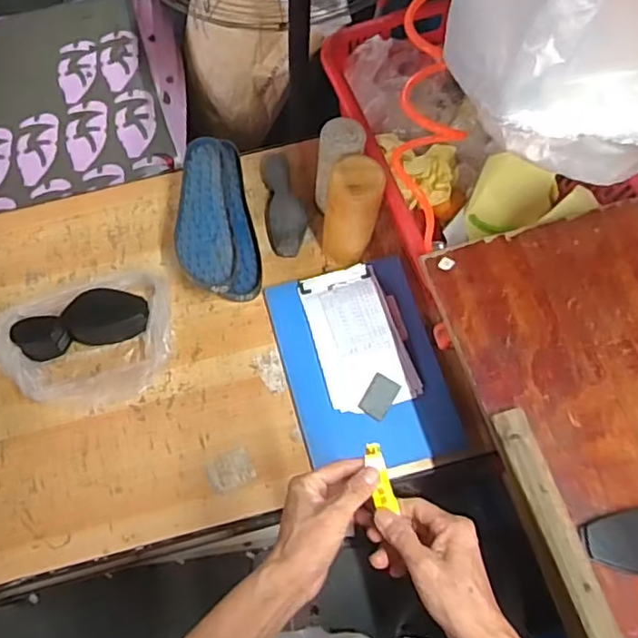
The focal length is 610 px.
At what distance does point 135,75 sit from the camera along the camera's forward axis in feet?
5.273

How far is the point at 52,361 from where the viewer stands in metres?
0.937

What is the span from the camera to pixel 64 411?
902 mm

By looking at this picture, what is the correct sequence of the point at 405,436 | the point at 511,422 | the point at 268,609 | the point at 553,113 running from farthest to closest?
the point at 405,436 > the point at 511,422 > the point at 268,609 > the point at 553,113

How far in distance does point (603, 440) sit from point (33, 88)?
5.293 ft

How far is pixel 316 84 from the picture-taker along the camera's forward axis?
44.76 inches

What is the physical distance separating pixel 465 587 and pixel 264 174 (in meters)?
0.749

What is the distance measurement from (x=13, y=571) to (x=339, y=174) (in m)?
0.724

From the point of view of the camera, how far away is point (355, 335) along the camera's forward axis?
0.946 m

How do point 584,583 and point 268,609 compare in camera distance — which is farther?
point 584,583

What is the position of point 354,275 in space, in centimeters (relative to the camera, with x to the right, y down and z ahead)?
(5.5, -7.1, 98.4)

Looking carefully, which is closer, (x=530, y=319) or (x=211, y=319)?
(x=530, y=319)

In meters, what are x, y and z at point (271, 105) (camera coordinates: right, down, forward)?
(-0.129, -0.575, 1.603)

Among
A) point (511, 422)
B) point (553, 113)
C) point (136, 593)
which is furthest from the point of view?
point (136, 593)

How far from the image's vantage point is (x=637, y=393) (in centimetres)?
72.4

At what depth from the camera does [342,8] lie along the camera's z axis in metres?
1.436

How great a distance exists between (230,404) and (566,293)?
490mm

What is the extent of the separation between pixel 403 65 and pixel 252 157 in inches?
11.75

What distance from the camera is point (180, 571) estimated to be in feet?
4.858

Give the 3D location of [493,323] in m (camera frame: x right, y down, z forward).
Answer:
(0.207, 0.004, 0.752)

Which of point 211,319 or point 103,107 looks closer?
point 211,319

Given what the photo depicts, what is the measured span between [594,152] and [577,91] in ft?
0.484

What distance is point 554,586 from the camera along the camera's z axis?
65.2cm
